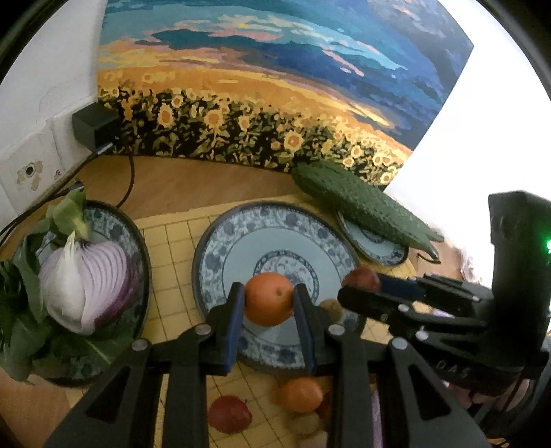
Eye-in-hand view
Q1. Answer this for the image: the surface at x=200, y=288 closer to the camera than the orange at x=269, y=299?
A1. No

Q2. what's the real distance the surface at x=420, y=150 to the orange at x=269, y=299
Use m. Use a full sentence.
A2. The distance of the surface at x=420, y=150 from the orange at x=269, y=299 is about 0.372 m.

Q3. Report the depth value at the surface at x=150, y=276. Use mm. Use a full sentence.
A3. The range from the camera to the surface at x=150, y=276 is 142 mm.

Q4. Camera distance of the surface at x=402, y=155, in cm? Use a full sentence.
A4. The surface at x=402, y=155 sits 29.2 cm from the camera.

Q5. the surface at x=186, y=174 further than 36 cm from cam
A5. No

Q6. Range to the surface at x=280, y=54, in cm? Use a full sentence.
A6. The depth of the surface at x=280, y=54 is 16.8 cm.

